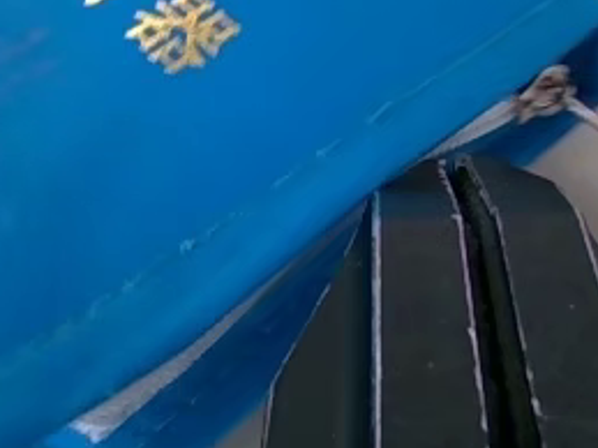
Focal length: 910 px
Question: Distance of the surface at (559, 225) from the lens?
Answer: 8 centimeters

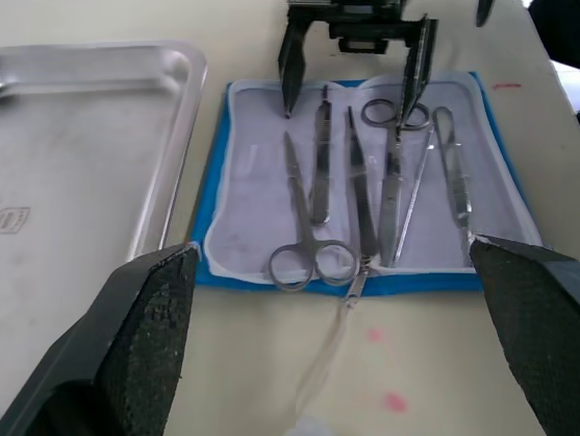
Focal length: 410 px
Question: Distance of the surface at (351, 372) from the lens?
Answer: 19 centimeters

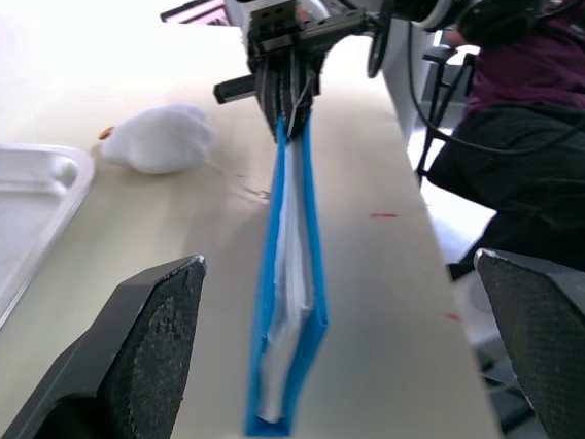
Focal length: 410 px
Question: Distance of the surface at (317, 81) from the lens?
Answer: 27 centimeters

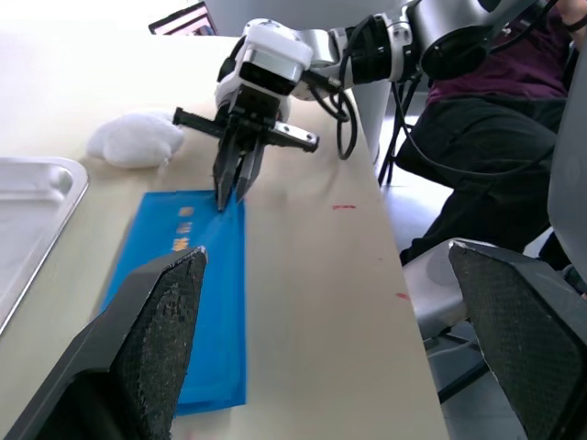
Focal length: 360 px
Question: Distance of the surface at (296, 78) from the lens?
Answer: 25 centimeters

